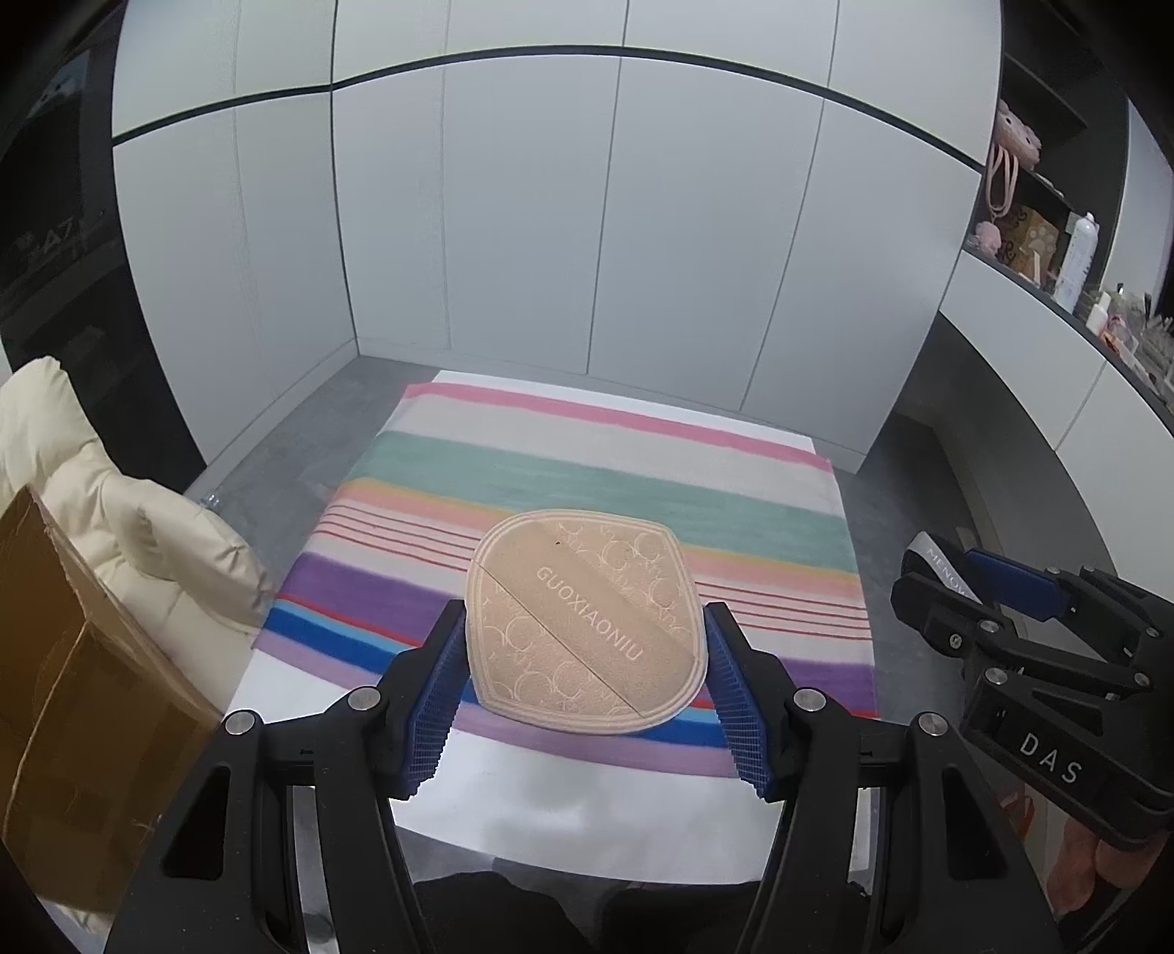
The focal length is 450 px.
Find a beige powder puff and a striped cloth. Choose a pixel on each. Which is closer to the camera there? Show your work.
Beige powder puff: pixel (580, 624), depth: about 10.8 cm
Striped cloth: pixel (588, 470), depth: about 49.5 cm
Depths: 10.8 < 49.5
Closer to the camera: beige powder puff
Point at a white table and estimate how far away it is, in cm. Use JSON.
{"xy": [588, 815], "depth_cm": 25.7}
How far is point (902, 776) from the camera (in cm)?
5.6
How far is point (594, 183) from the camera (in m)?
0.931
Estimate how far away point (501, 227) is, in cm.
106.6
